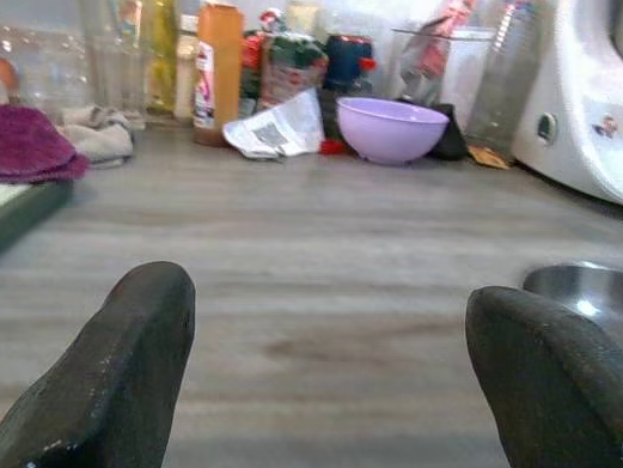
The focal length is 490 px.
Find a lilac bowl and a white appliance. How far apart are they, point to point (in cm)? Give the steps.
Lilac bowl: at (379, 131), depth ≈ 57.2 cm
White appliance: at (599, 128), depth ≈ 52.5 cm
Gap across the image ≈ 23.2 cm
Depth gap = 57.2 − 52.5 = 4.7 cm
Straight-line distance = √(gap across the image² + depth gap²) = √(23.2² + 4.7²) = 23.7 cm
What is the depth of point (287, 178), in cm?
50.4
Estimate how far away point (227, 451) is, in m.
0.18
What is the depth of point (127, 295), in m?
0.09
